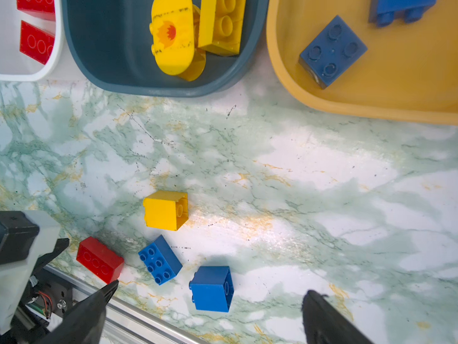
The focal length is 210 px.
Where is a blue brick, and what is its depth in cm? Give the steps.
Location: (335, 50)
Opposite edges: (316, 37), (346, 69)
Apparent size = sqrt((346 - 316)^2 + (69 - 37)^2) = 44 px
Actual size: about 3.1 cm
Distance = focal length * actual size / apparent size = 210 * 3.1 / 44 = 14.8 cm
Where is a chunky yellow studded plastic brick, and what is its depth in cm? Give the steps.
Location: (222, 13)
Opposite edges: (199, 25), (241, 28)
Apparent size = sqrt((241 - 199)^2 + (28 - 25)^2) = 42 px
Actual size: about 3.6 cm
Distance = focal length * actual size / apparent size = 210 * 3.6 / 42 = 18.0 cm
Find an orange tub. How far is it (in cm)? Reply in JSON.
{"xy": [418, 76], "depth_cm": 15.5}
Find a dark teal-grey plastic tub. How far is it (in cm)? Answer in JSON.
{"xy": [109, 38], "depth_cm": 20.7}
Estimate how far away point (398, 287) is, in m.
0.194
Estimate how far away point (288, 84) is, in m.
0.130
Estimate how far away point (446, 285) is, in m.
0.181
